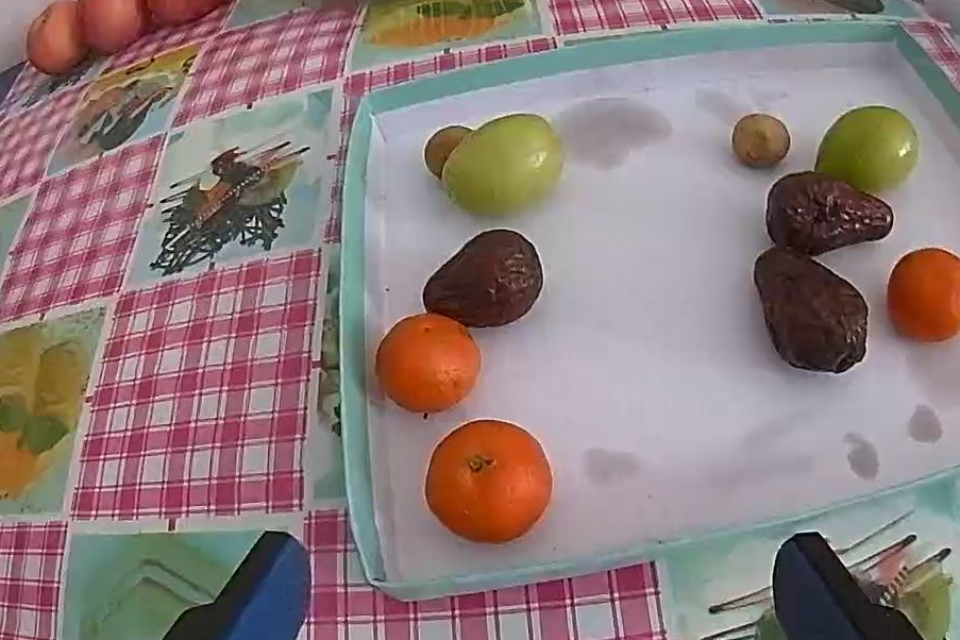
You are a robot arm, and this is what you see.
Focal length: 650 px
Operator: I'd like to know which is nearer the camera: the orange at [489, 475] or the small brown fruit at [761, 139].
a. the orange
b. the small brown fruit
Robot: a
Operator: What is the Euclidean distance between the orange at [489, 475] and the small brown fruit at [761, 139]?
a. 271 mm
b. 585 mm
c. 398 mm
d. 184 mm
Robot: d
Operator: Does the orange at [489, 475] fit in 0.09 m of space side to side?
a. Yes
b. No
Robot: a
